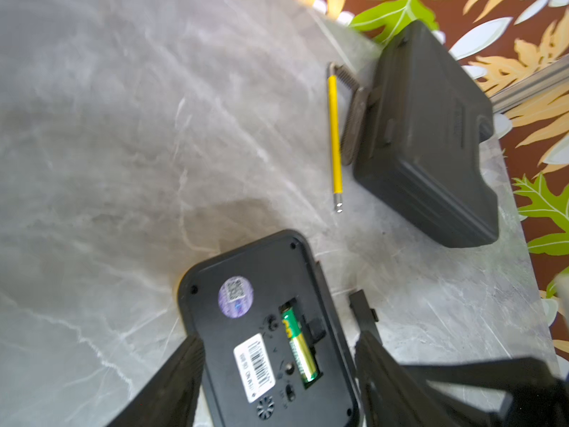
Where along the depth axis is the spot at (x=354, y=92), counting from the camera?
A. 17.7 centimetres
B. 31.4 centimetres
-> B
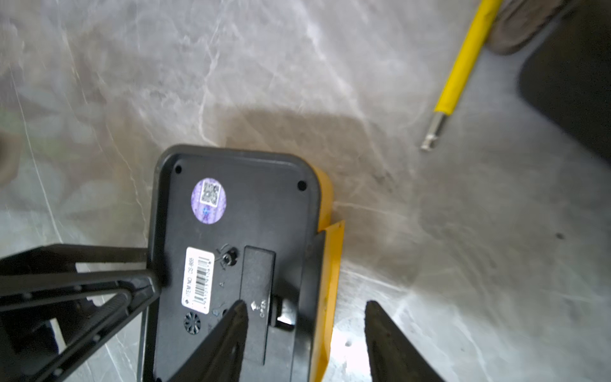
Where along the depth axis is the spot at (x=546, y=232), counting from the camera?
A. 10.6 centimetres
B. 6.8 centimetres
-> A
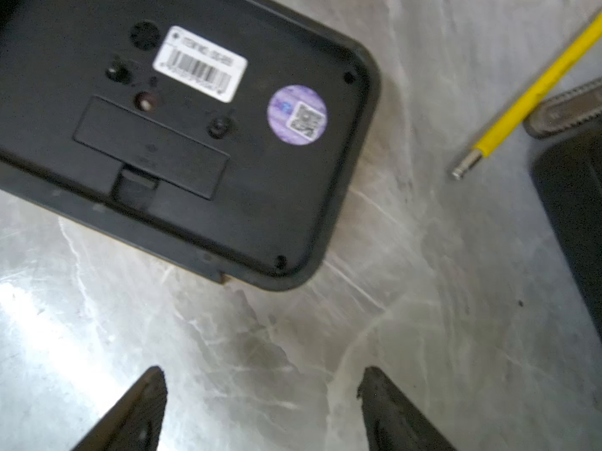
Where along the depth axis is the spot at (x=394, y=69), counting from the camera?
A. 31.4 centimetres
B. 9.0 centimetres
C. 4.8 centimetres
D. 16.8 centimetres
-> D
